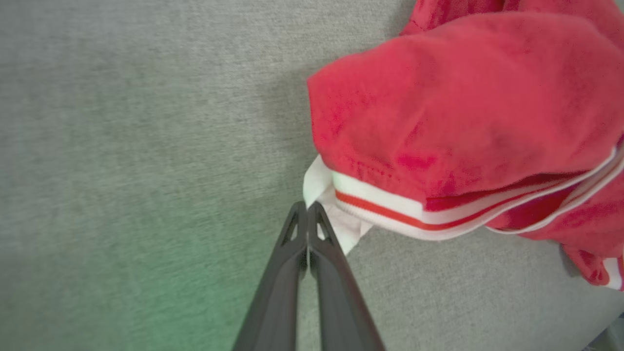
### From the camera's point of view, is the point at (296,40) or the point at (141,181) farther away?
The point at (296,40)

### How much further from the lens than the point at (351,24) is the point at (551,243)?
0.027m

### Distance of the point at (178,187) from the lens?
0.104m

